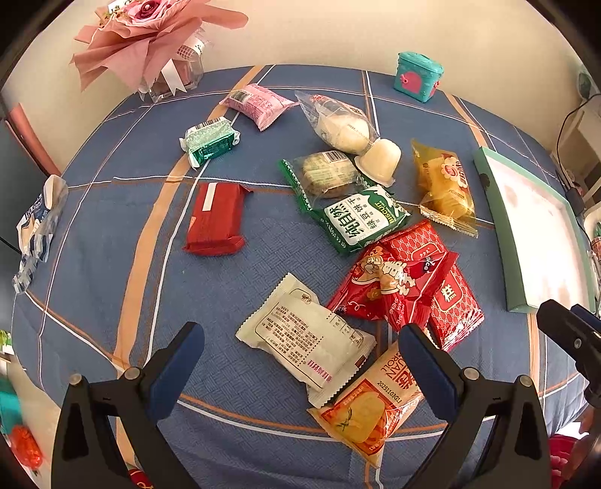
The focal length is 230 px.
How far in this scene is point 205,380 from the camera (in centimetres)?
14.6

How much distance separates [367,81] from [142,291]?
20.25 inches

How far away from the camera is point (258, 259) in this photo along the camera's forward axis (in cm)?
18.8

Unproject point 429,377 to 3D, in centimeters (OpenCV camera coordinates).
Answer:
(4.9, 4.5, 6.8)

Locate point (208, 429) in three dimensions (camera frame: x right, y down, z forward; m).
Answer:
(-0.068, 0.128, 0.129)

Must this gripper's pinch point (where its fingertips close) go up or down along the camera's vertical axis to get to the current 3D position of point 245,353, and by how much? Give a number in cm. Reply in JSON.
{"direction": "down", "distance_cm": 3.5}

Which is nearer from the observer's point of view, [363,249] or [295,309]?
[295,309]

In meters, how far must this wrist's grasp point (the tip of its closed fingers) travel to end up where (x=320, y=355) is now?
0.043

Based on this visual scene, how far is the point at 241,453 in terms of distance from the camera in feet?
0.400

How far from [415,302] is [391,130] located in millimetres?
250

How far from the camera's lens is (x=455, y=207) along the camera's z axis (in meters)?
0.177

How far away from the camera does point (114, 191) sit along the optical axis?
22.5 centimetres

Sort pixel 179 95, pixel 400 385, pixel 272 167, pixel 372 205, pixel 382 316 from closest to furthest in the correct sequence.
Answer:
pixel 400 385 < pixel 382 316 < pixel 372 205 < pixel 272 167 < pixel 179 95

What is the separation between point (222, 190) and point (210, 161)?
0.223 feet

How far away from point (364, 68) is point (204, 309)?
571 millimetres

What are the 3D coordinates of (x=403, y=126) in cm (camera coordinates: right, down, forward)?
(15.5, -19.6, 27.8)

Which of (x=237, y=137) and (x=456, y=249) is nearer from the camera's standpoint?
(x=456, y=249)

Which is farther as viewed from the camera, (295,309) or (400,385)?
(295,309)

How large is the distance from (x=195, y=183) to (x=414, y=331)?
0.789 ft

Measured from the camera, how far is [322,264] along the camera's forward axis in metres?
0.188

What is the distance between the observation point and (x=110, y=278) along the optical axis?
6.92 inches

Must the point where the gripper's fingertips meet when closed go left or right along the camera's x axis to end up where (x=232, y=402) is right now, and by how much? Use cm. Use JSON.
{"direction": "left", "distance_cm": 4.8}

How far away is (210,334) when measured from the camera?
161 millimetres

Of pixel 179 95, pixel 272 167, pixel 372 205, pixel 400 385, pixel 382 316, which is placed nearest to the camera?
pixel 400 385

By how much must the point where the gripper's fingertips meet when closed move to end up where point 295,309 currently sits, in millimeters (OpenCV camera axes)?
(-3, 3, 36)

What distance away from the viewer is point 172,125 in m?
0.281

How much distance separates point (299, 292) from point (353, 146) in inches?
6.16
